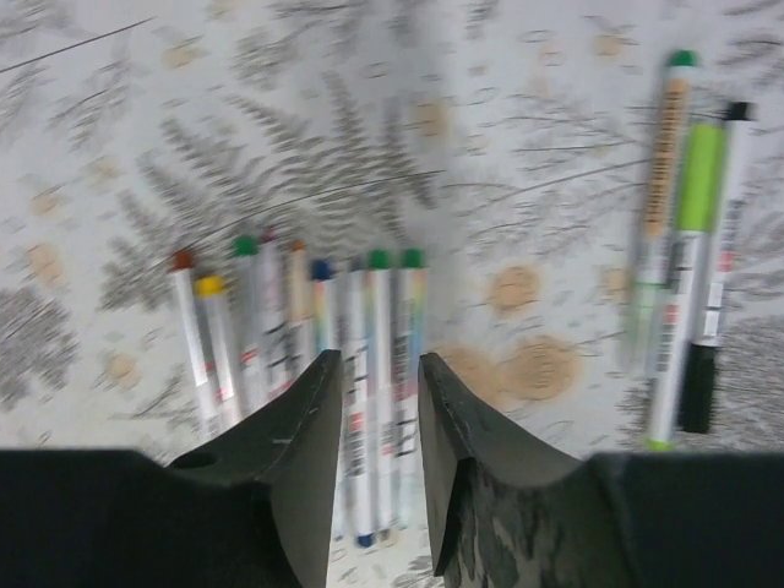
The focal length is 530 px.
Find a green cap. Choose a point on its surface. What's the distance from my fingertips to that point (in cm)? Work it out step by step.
Where the fingertips would meet: pixel (380, 365), depth ~ 14.9 cm
Green cap: pixel (704, 140), depth ~ 21.1 cm
Ahead = object depth - fingertip depth = 21.1 - 14.9 = 6.2 cm
Right of the fingertips ~ 13.0 cm
Down from the fingertips ~ -8.2 cm
Distance = sqrt(ahead**2 + right**2 + down**2) = sqrt(6.2**2 + 13.0**2 + (-8.2)**2) = 16.6 cm
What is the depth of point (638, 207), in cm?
22.5
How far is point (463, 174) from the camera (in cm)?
22.5
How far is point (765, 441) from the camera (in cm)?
24.0
